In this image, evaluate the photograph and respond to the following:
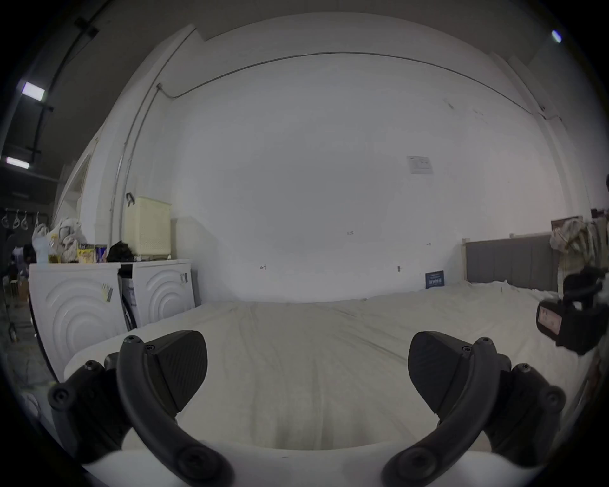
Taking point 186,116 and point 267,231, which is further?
point 186,116

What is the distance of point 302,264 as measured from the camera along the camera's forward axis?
4.126 ft

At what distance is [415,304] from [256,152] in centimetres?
156.6

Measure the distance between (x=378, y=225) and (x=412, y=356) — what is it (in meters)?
1.243

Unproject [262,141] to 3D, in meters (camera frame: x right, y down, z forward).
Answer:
(-0.354, -0.866, 1.338)

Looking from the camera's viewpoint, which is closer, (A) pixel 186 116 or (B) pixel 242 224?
(B) pixel 242 224

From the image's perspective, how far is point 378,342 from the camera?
20.68 inches

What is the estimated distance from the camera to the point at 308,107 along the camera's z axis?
1.309 metres

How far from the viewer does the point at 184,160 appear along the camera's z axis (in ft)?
4.736

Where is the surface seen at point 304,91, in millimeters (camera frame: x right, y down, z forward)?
(-6, -1466, 1326)

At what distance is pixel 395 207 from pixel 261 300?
120.7 centimetres

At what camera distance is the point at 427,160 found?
118.2cm

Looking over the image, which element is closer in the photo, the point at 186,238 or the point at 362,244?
the point at 362,244

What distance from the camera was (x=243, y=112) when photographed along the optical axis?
138.2cm

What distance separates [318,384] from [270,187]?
126.3 cm

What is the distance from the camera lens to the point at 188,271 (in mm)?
1198

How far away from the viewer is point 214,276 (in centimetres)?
134.1

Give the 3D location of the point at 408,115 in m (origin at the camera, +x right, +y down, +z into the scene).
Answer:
(0.955, -1.187, 1.213)

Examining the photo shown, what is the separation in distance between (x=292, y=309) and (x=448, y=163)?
1.732 meters

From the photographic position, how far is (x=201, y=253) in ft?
4.482

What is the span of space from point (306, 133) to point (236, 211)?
2.768 feet
